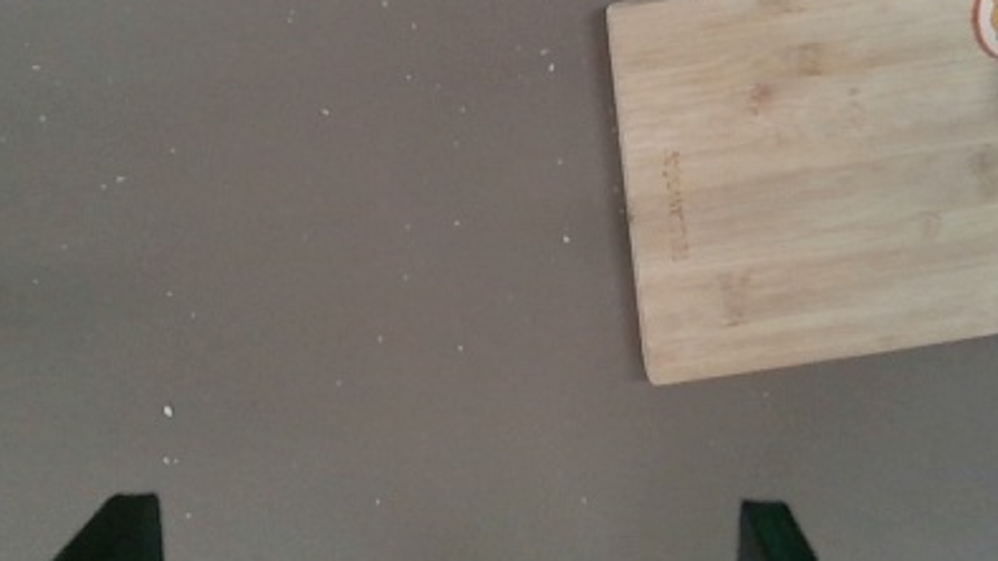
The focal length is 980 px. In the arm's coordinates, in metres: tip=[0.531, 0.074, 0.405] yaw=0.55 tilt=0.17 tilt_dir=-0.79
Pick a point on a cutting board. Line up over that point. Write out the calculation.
Cutting board: pixel (817, 140)
Going straight down, the gripper lands at: (467, 71)
Error right in the picture ≈ 0.200 m
Error up in the picture ≈ -0.042 m
Picture right, in the arm's axes = (cos(yaw), sin(yaw)) = (cos(0.55), sin(0.55)) = (0.853, 0.523)
Picture up, in the arm's axes = (-sin(yaw), cos(yaw)) = (-0.523, 0.853)
Move = error right × picture right + error up × picture up = 0.200 × (0.853, 0.523) + (-0.042) × (-0.523, 0.853) = (0.193, 0.069) m
Target = tip + move = (0.531, 0.074) + (0.193, 0.069) = (0.724, 0.143) m
Distance to move = √(0.193² + 0.069²) = 0.205 m
Lined up before the move (within 0.02 m)? 0.205 ≥ 0.02, so no
